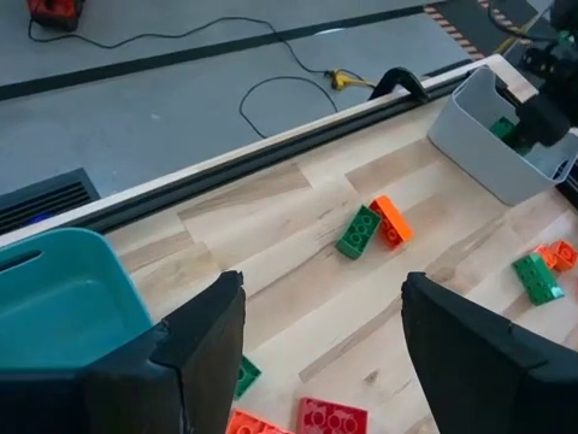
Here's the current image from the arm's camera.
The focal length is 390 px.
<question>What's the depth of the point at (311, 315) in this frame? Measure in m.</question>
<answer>That's 0.4m.</answer>
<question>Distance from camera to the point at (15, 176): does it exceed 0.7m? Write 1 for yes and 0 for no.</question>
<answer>1</answer>
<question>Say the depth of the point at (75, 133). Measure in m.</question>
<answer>1.4m, roughly.</answer>
